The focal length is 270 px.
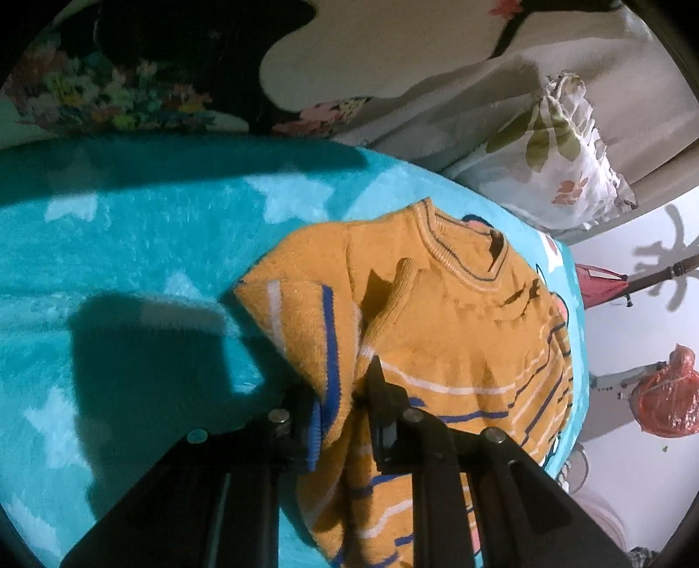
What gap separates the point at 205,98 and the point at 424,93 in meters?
0.21

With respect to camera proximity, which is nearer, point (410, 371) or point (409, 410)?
point (409, 410)

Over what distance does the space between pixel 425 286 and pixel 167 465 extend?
6.54 inches

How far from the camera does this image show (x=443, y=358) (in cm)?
16.3

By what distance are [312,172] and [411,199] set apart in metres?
0.10

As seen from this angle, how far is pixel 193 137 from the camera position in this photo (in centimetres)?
12.8

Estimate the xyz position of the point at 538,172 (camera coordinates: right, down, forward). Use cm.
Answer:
(23.7, -14.9, 24.4)

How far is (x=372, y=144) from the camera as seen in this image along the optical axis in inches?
11.01

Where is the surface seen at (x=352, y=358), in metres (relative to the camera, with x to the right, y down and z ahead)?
(0.003, 0.029, 0.116)

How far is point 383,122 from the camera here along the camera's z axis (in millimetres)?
246

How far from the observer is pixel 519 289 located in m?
0.27

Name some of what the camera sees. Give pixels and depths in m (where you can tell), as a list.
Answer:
- dark floral cloth [109, 91]
- red plastic bag [668, 393]
- turquoise plush blanket [144, 227]: 0.113 m
- mustard-yellow knitted sweater [459, 331]: 0.174 m
- frilled leaf-print pillow [563, 157]

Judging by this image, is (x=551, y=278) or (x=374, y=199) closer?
(x=374, y=199)

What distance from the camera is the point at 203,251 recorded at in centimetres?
12.9

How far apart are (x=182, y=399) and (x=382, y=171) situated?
0.737ft

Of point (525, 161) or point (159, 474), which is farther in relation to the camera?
point (525, 161)

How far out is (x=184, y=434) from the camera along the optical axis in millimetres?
101

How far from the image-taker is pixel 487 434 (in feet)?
0.21
